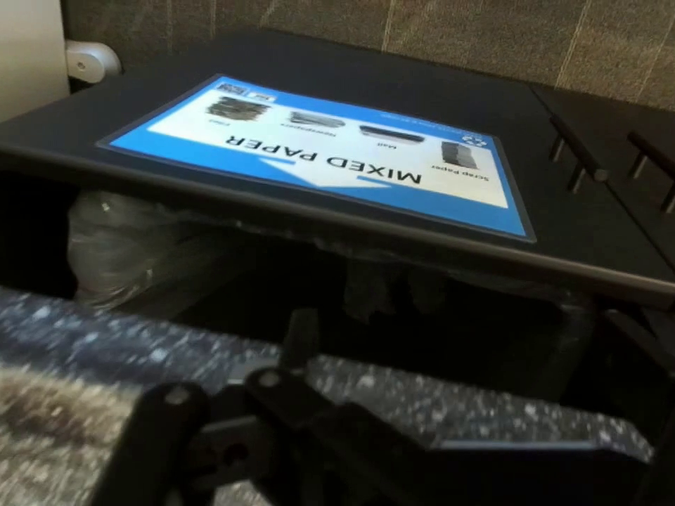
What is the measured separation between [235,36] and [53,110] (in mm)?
392

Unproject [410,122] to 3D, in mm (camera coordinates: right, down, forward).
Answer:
(72, -126, 498)

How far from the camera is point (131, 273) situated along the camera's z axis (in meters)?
0.413

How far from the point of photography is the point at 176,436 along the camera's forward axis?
9.6 centimetres

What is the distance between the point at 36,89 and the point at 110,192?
2.193ft

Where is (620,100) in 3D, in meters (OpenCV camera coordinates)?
(0.456, -0.245, 0.814)

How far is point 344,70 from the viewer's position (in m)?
0.651

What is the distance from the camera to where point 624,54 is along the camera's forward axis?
0.784 metres

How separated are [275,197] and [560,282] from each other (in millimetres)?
187

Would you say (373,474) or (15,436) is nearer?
(373,474)

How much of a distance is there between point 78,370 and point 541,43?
0.830m

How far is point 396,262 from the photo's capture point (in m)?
0.360

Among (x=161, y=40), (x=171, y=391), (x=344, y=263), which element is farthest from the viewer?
(x=161, y=40)

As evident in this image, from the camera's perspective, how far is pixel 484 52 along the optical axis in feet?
2.678

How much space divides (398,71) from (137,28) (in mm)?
485

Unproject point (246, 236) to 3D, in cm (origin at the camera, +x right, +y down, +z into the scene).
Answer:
(-7.7, -1.4, 44.2)

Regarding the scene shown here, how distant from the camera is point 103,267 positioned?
39.5 centimetres

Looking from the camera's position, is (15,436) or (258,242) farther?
(258,242)

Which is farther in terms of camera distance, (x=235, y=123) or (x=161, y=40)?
(x=161, y=40)

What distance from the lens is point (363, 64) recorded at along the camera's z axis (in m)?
0.690

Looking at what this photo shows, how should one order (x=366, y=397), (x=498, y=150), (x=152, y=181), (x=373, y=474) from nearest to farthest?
(x=373, y=474) < (x=366, y=397) < (x=152, y=181) < (x=498, y=150)

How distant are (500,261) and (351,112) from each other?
0.249 metres

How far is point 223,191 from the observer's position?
32.4cm
